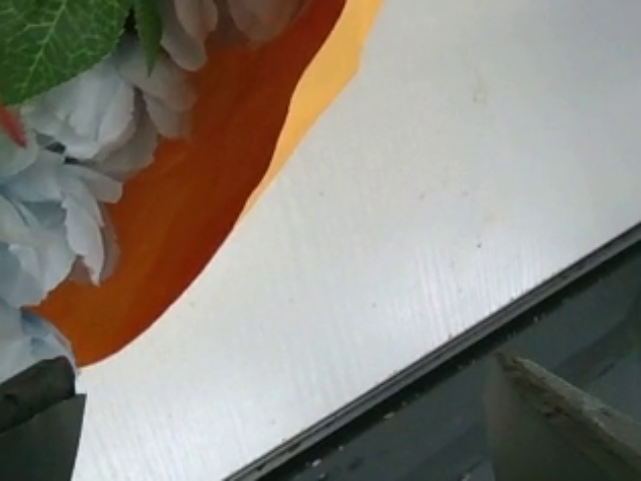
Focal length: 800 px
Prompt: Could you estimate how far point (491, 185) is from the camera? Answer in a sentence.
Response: The scene depth at point (491, 185) is 38.4 cm.

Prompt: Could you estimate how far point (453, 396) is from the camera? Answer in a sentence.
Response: Seen from the camera, point (453, 396) lies at a depth of 39.9 cm.

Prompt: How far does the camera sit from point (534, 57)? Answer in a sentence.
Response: Point (534, 57) sits 38.0 cm from the camera.

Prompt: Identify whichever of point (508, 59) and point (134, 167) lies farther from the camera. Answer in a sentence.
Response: Looking at point (508, 59) and point (134, 167), the one further back is point (508, 59).

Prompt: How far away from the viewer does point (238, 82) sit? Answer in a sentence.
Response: The scene depth at point (238, 82) is 22.0 cm.

